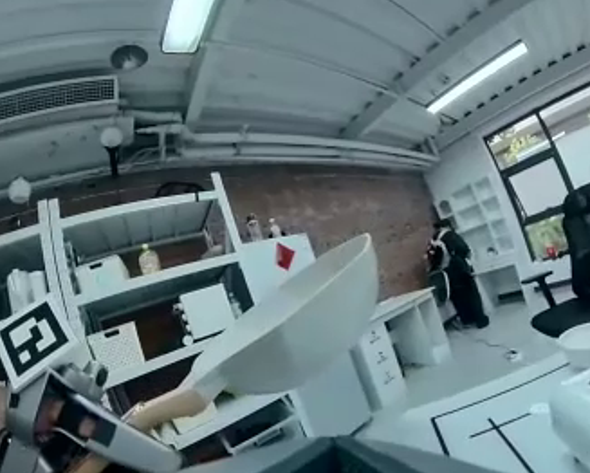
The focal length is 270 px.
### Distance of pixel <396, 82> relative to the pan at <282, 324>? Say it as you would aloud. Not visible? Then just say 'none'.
Three hundred nineteen centimetres.

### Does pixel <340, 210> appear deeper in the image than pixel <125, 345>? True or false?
True.

